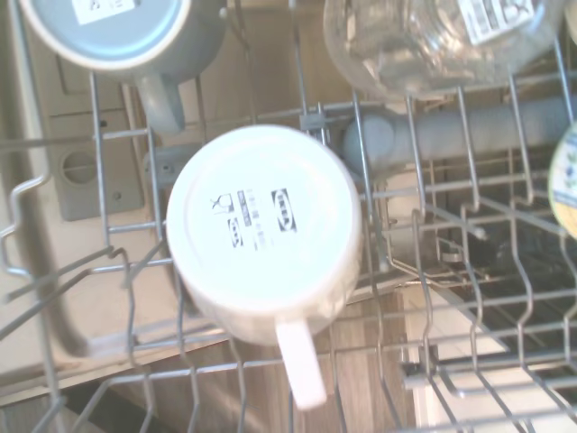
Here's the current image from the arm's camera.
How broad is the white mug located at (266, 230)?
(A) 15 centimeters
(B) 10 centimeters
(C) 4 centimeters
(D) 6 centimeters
(B)
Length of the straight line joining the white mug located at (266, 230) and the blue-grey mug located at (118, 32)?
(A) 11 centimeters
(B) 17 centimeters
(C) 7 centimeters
(A)
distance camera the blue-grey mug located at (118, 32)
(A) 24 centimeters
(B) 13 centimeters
(A)
